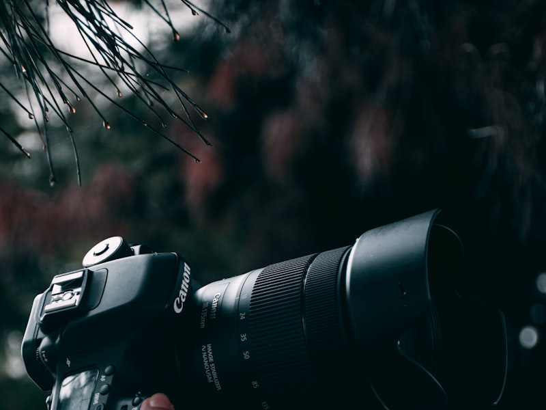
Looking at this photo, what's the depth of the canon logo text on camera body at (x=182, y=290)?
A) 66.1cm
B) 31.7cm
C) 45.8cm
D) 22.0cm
C) 45.8cm
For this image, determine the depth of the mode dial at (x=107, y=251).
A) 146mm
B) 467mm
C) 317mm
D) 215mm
B) 467mm
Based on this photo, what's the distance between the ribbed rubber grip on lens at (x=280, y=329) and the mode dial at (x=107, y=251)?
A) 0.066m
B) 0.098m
B) 0.098m
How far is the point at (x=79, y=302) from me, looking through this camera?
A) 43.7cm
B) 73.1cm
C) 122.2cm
A) 43.7cm
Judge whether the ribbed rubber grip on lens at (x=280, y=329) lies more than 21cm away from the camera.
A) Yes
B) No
A) Yes
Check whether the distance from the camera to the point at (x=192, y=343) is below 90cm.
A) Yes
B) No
A) Yes
